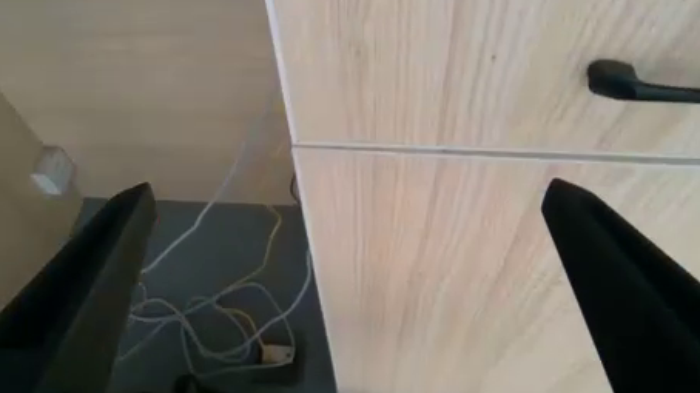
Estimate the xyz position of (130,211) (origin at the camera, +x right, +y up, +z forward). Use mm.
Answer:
(-47, -3, 104)

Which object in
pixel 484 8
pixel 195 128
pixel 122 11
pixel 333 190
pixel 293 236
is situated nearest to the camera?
pixel 484 8

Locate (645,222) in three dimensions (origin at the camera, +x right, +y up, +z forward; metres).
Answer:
(0.243, -0.022, 0.432)

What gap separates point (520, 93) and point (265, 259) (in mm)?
903

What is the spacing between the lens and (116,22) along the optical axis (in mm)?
794

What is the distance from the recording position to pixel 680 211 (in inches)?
16.47

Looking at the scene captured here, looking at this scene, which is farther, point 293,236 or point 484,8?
point 293,236

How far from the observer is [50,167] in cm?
110.9

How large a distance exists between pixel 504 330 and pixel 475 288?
12.7 centimetres

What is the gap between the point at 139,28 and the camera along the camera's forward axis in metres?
0.803

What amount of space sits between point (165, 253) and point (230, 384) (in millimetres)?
344

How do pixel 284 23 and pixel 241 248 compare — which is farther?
pixel 241 248

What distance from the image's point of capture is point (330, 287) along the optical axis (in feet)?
1.874

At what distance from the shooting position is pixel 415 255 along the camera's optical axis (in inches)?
19.52

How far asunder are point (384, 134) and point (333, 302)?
316 millimetres

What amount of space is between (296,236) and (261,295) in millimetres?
159

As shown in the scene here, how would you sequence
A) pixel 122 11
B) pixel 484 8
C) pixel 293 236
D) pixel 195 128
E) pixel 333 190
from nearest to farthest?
1. pixel 484 8
2. pixel 333 190
3. pixel 122 11
4. pixel 195 128
5. pixel 293 236

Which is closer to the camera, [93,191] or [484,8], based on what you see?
[484,8]

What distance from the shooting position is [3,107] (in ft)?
3.290

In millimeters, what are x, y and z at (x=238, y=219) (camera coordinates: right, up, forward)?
(-268, -56, 1180)

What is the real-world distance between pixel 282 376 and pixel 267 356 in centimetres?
5.3

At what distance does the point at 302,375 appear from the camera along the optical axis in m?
1.023

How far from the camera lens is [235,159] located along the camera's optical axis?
1073mm
